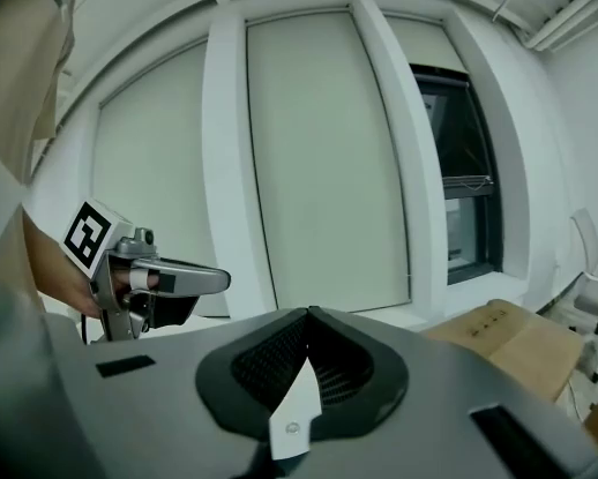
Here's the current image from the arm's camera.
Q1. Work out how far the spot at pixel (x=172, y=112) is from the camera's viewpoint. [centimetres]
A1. About 90.4cm

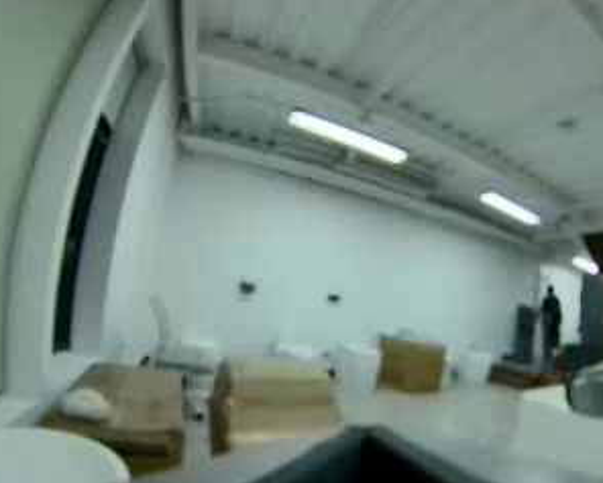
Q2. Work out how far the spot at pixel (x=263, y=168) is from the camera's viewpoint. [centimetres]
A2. About 385.8cm

